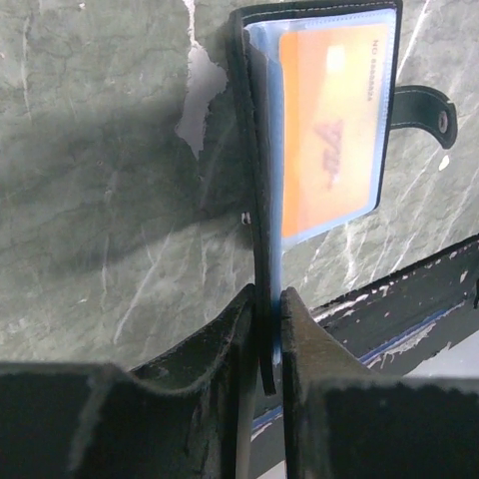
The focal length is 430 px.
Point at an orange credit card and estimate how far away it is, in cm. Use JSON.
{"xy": [334, 64], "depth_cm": 17.0}
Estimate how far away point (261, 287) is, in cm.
12.8
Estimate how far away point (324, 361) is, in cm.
8.3
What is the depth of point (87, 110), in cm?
13.1
